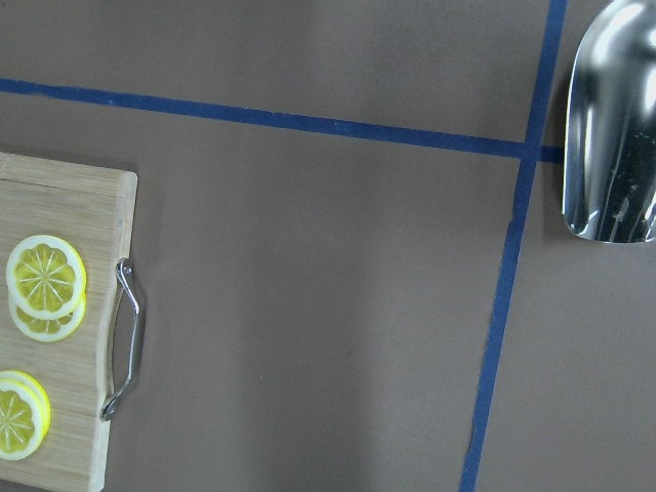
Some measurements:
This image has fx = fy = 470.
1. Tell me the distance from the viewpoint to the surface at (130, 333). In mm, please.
I'd estimate 336 millimetres.
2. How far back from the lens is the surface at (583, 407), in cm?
About 30.4 centimetres from the camera.
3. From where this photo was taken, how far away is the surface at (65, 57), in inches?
The camera is 13.1 inches from the surface at (65, 57).
